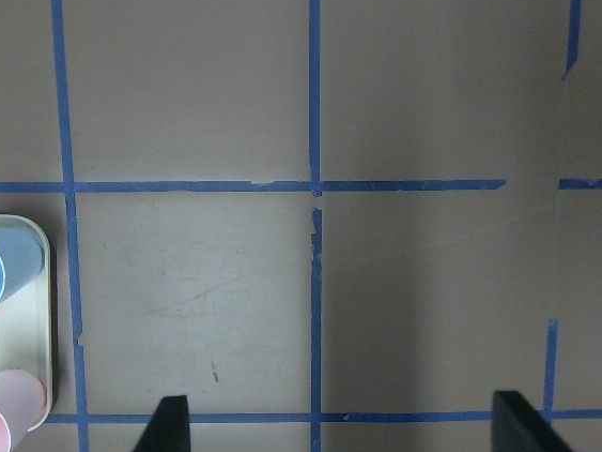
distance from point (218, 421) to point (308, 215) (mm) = 233
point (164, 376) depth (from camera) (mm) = 506
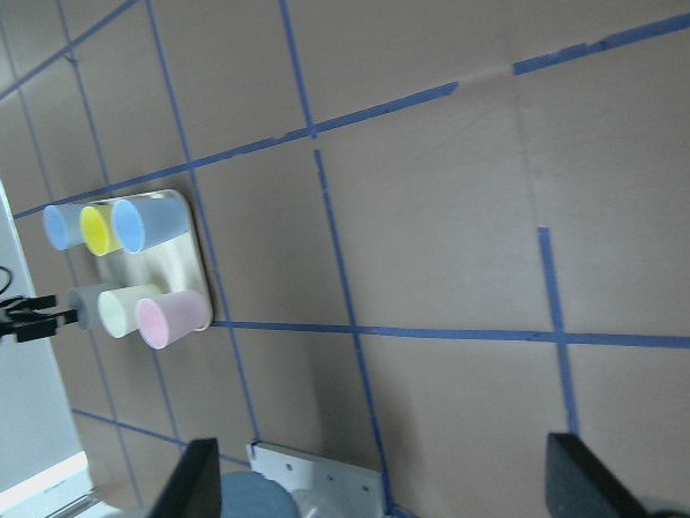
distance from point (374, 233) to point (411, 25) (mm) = 210
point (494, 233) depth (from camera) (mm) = 500
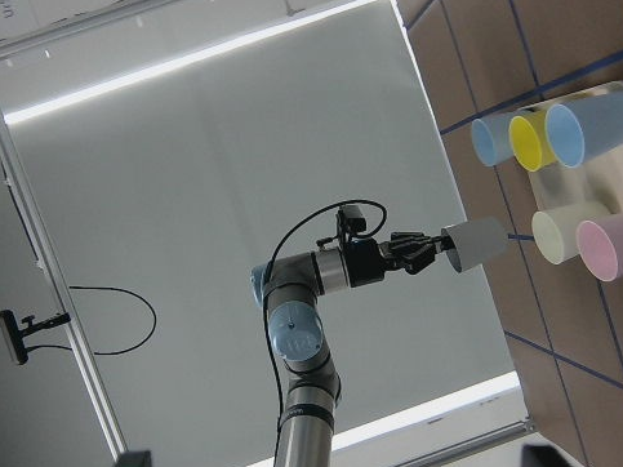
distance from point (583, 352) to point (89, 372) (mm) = 1033
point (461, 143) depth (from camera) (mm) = 1257
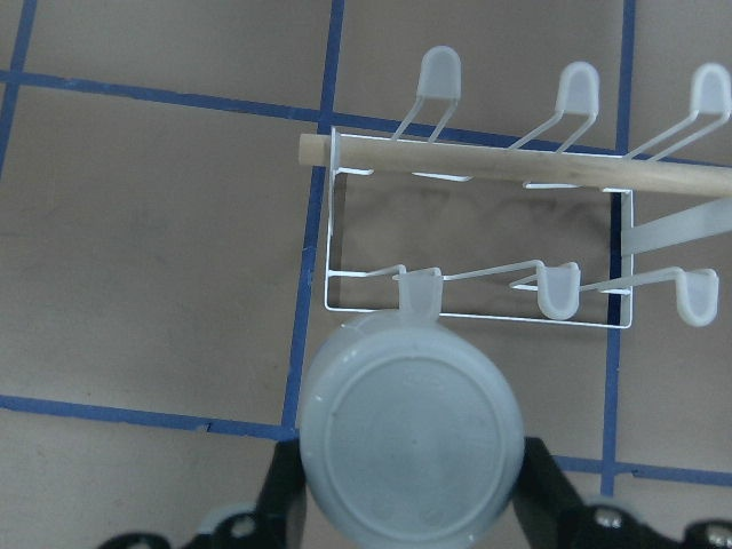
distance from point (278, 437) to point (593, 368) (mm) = 237
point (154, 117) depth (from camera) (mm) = 399
